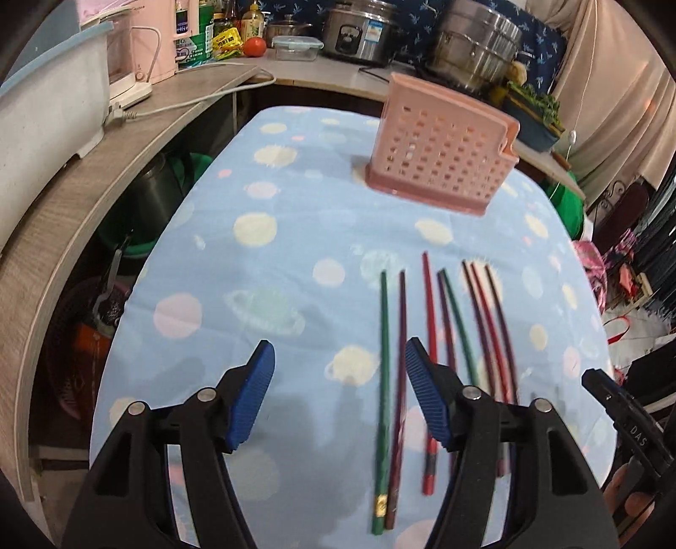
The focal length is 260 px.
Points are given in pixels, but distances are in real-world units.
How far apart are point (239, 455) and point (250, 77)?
25.47 inches

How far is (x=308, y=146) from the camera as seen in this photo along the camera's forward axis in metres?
0.356

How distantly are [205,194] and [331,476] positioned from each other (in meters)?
0.311

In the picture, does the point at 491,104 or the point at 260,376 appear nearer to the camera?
the point at 260,376

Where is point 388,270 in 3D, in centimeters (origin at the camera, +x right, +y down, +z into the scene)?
(4.9, -0.4, 25.1)

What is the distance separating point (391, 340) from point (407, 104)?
0.765 ft

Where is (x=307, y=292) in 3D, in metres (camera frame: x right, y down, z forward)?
(-0.027, 0.016, 0.224)

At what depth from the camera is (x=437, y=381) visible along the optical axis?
81 millimetres

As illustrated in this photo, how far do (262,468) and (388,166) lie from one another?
0.329 meters

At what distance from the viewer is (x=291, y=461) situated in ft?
0.484

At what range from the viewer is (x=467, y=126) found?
0.224 meters

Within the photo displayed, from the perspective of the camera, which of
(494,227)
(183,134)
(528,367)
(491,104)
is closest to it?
(528,367)

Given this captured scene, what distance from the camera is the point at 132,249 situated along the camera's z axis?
1.229 feet

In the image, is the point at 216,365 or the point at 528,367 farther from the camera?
the point at 528,367

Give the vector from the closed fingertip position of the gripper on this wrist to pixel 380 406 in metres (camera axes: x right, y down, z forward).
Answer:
(0.032, 0.067, 0.050)

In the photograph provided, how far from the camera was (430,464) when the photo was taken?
0.507 feet

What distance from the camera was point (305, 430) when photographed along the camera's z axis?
0.162 meters

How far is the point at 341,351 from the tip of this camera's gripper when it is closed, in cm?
7.5

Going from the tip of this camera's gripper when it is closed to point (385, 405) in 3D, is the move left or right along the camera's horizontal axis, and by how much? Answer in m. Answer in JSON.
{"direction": "right", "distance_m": 0.036}

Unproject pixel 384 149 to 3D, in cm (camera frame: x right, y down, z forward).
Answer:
(5.3, -14.6, 27.5)

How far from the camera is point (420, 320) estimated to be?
0.226m

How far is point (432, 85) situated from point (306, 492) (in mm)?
421

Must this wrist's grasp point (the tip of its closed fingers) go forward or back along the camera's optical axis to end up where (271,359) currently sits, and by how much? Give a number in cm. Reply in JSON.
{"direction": "back", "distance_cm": 1.9}

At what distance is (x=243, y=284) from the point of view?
0.217m

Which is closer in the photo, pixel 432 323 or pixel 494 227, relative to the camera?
pixel 432 323

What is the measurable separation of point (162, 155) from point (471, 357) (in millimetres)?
593

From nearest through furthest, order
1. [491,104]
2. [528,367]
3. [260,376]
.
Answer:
[260,376] → [528,367] → [491,104]
